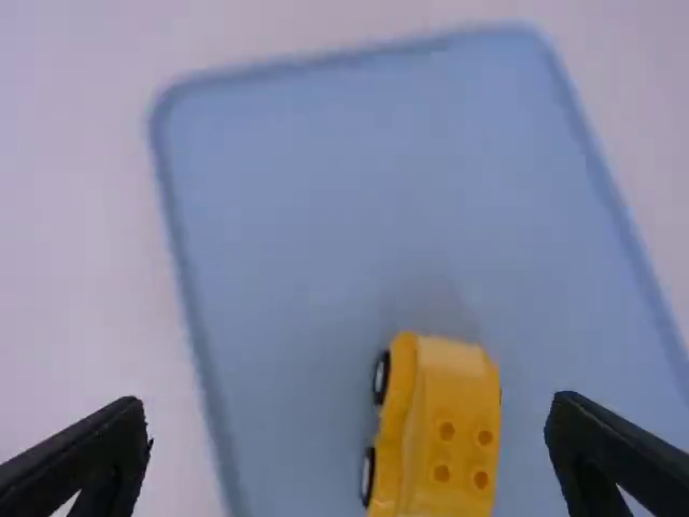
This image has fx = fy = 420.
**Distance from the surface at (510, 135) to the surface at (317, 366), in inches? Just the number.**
7.3

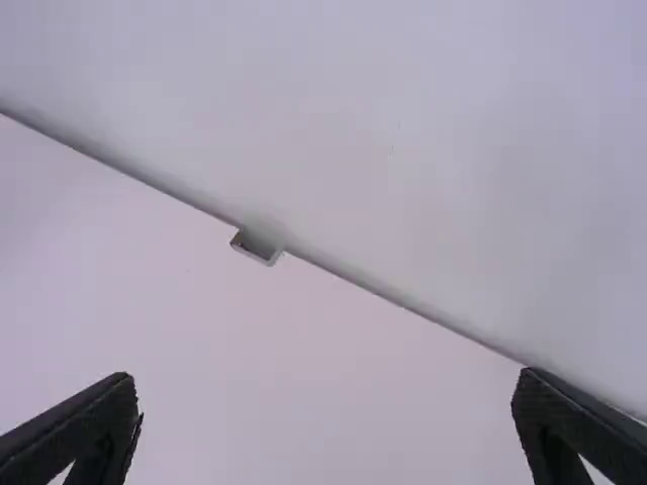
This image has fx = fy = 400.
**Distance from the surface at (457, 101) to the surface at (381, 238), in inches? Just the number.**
7.3

